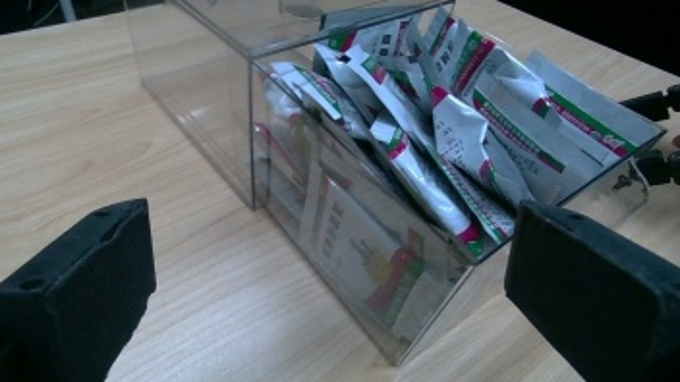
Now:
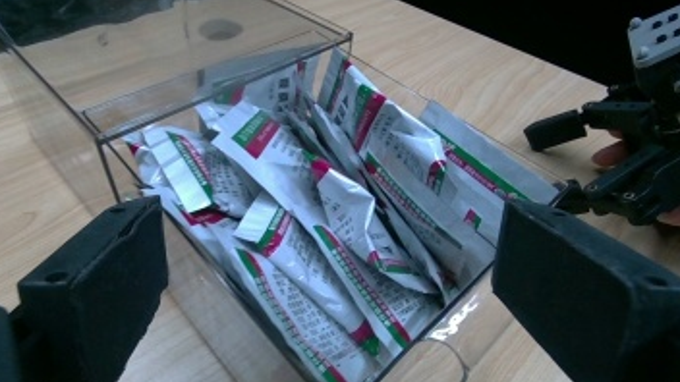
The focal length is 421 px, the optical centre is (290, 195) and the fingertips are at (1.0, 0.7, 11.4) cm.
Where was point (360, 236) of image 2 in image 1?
[473, 150]
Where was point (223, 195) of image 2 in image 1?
[345, 116]
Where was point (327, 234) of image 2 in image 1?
[437, 154]
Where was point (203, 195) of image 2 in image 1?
[334, 111]
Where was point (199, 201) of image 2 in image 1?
[331, 114]
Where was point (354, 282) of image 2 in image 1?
[462, 193]
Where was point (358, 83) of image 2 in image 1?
[470, 29]
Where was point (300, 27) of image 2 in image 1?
out of view
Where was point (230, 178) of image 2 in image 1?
[347, 107]
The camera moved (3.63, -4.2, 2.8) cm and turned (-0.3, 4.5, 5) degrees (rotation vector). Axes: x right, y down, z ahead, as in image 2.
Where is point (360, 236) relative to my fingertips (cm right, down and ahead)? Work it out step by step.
Same point in image 1: (473, 150)
Lens distortion: small
Corrected for the turn = (473, 150) rotated by (0.3, -4.5, -5) degrees = (431, 135)
Shift in y = 135 - 236 = -101 px
Pixels from centre = 135 - 195 = -60 px
Depth = (focal length * move down - pixels from centre * move ahead) / shift = (421 * (-4.2) - (-60) * 2.8) / (-101) = (-1768.2 - (-168)) / (-101) = -1600.2 / (-101) = 15.8 cm
Right of the camera = (x - centre x) * depth / focal length = (360 - 290) * 15.8 / 421 = 2.6 cm
Down from the camera = (y - centre y) * depth / focal length = (236 - 195) * 15.8 / 421 = 1.5 cm
Offset = (right, down, depth) - fingertips = (2.6, 1.5, 15.8) - (1.0, 0.7, 11.4) = (1.6, 0.8, 4.4) cm
If I closed now, would that point be between the fingertips? no
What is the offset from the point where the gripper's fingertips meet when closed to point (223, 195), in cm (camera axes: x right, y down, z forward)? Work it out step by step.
Same point in image 1: (345, 116)
Lens distortion: small
Corrected for the turn = (345, 116) rotated by (0.3, -4.5, -5) degrees = (305, 111)
Shift in y = 111 - 195 = -84 px
Pixels from centre = 111 - 195 = -84 px
Depth = (focal length * move down - pixels from centre * move ahead) / shift = (421 * (-4.2) - (-84) * 2.8) / (-84) = (-1768.2 - (-235.2)) / (-84) = -1533 / (-84) = 18.2 cm
Right of the camera = (x - centre x) * depth / focal length = (223 - 290) * 18.2 / 421 = -2.9 cm
Down from the camera = (y - centre y) * depth / focal length = (195 - 195) * 18.2 / 421 = 0.0 cm
Offset = (right, down, depth) - fingertips = (-2.9, 0.0, 18.2) - (1.0, 0.7, 11.4) = (-3.9, -0.7, 6.8) cm
If I closed now, would that point be between the fingertips? no
